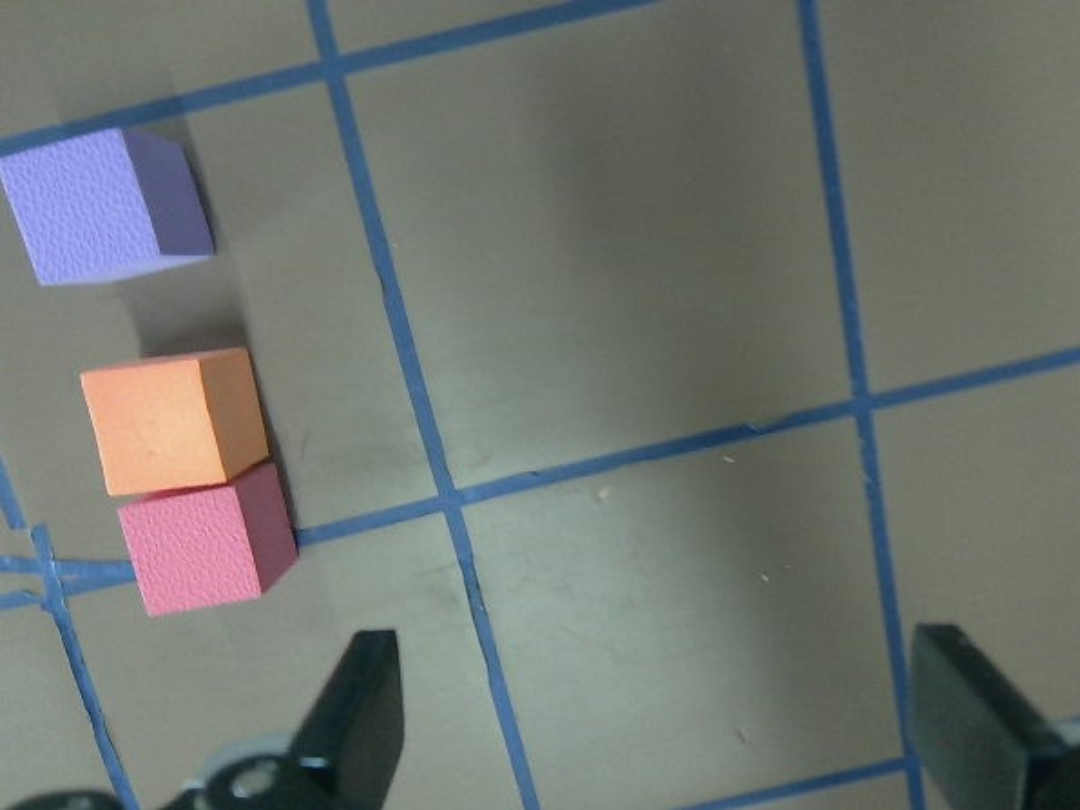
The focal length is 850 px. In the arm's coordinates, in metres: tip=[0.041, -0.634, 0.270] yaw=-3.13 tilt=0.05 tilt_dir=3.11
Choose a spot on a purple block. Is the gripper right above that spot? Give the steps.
Purple block: at (100, 203)
Going straight down, the gripper lands at: (597, 385)
Gap right in the image ≈ -0.222 m
Gap up in the image ≈ 0.097 m
Image right, in the arm's axes = (cos(yaw), sin(yaw)) = (cos(-3.13), sin(-3.13)) = (-1.000, -0.012)
Image up, in the arm's axes = (-sin(yaw), cos(yaw)) = (0.012, -1.000)
Move = gap right × image right + gap up × image up = -0.222 × (-1.000, -0.012) + 0.097 × (0.012, -1.000) = (0.223, -0.094) m
Target = tip + move = (0.041, -0.634) + (0.223, -0.094) = (0.264, -0.728) m
Distance to move = √(0.223² + (-0.094)²) = 0.242 m
Lined up (within 0.02 m)? 0.242 ≥ 0.02, so no
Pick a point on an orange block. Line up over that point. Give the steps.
Orange block: at (167, 421)
Going straight down, the gripper lands at: (597, 385)
Gap right in the image ≈ -0.209 m
Gap up in the image ≈ -0.005 m
Image right, in the arm's axes = (cos(yaw), sin(yaw)) = (cos(-3.13), sin(-3.13)) = (-1.000, -0.012)
Image up, in the arm's axes = (-sin(yaw), cos(yaw)) = (0.012, -1.000)
Move = gap right × image right + gap up × image up = -0.209 × (-1.000, -0.012) + (-0.005) × (0.012, -1.000) = (0.209, 0.008) m
Target = tip + move = (0.041, -0.634) + (0.209, 0.008) = (0.250, -0.626) m
Distance to move = √(0.209² + 0.008²) = 0.209 m
Already lined up (within 0.02 m)? 0.209 ≥ 0.02, so no
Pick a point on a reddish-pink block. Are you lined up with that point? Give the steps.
Reddish-pink block: at (196, 539)
Going straight down, the gripper lands at: (597, 385)
Gap right in the image ≈ -0.203 m
Gap up in the image ≈ -0.065 m
Image right, in the arm's axes = (cos(yaw), sin(yaw)) = (cos(-3.13), sin(-3.13)) = (-1.000, -0.012)
Image up, in the arm's axes = (-sin(yaw), cos(yaw)) = (0.012, -1.000)
Move = gap right × image right + gap up × image up = -0.203 × (-1.000, -0.012) + (-0.065) × (0.012, -1.000) = (0.202, 0.067) m
Target = tip + move = (0.041, -0.634) + (0.202, 0.067) = (0.243, -0.567) m
Distance to move = √(0.202² + 0.067²) = 0.213 m
Lined up (within 0.02 m)? 0.213 ≥ 0.02, so no
